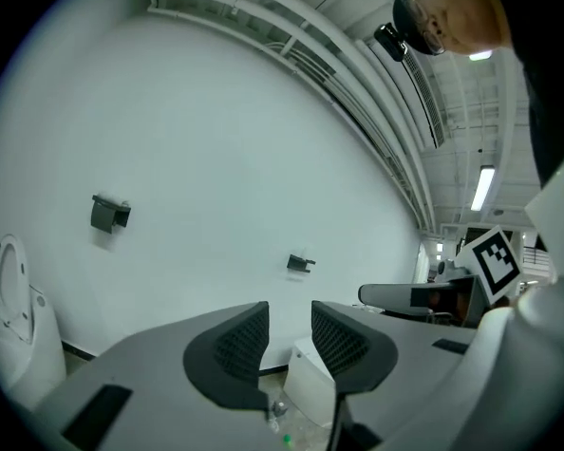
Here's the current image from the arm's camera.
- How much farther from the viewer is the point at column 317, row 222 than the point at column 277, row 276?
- about 5.8 in
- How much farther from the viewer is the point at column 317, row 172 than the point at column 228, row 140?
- about 12.9 in
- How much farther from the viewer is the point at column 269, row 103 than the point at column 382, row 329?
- about 30.1 in
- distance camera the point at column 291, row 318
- about 38.9 in
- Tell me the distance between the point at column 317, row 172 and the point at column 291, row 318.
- about 45.3 in
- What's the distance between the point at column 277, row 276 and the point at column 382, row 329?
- about 36.1 in
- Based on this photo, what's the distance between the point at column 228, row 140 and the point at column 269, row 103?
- about 16.5 in
